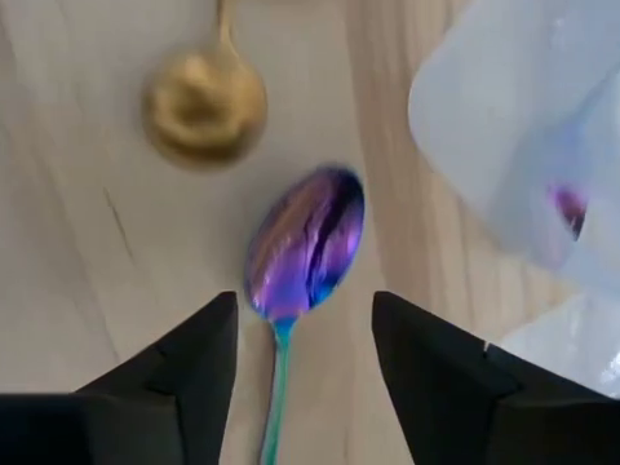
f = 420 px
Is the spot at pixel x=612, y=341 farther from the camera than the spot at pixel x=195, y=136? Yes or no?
yes
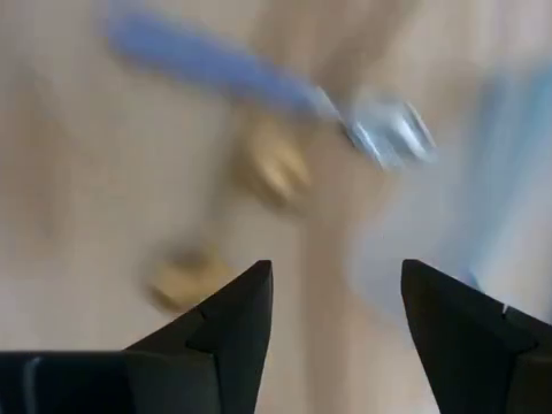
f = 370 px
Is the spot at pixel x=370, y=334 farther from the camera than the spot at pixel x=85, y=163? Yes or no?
yes
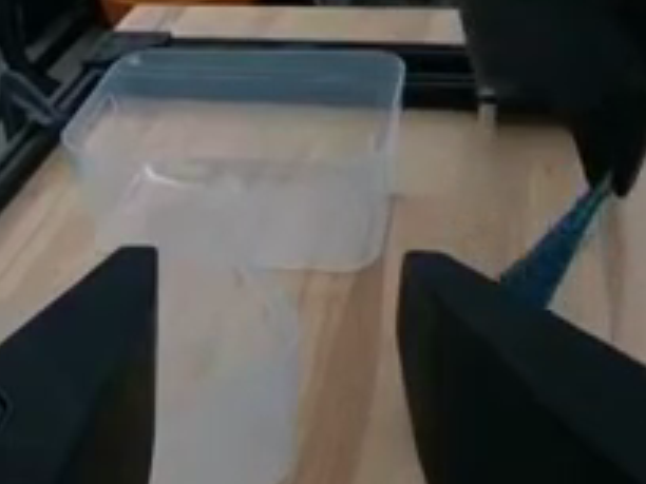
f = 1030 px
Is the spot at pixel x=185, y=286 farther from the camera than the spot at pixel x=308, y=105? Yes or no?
no
